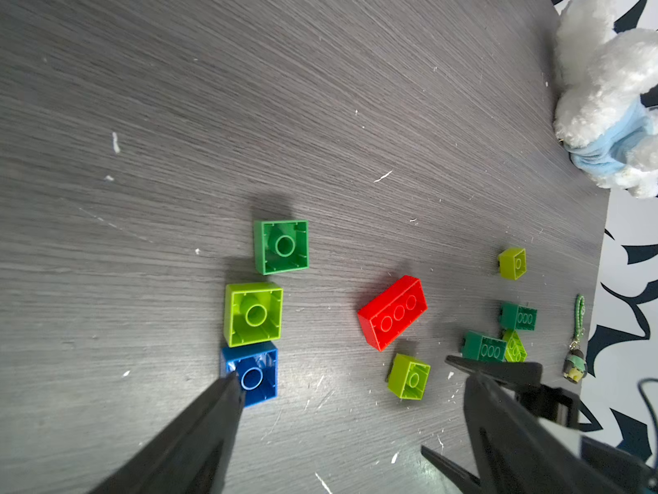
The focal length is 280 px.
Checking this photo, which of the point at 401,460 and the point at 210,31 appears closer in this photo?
the point at 210,31

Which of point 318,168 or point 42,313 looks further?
point 318,168

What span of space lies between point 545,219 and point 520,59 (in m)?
0.229

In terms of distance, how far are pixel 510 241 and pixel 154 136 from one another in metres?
0.416

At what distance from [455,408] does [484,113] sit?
339mm

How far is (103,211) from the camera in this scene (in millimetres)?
153

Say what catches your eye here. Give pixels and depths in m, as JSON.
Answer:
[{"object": "keychain", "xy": [577, 338], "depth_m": 0.538}]

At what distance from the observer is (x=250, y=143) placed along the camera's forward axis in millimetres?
186

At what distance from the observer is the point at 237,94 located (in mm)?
179

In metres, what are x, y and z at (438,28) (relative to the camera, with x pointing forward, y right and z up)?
(0.262, 0.110, 0.205)

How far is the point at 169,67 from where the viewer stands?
16.0 centimetres

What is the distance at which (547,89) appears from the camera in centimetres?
39.3

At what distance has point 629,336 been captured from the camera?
579mm

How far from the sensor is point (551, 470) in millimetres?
56

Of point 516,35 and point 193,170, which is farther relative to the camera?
point 516,35

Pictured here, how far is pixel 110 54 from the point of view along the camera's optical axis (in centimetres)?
14.7

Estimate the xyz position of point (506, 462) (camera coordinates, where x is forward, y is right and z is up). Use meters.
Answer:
(0.066, 0.044, -0.049)

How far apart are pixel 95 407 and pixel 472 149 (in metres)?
0.380
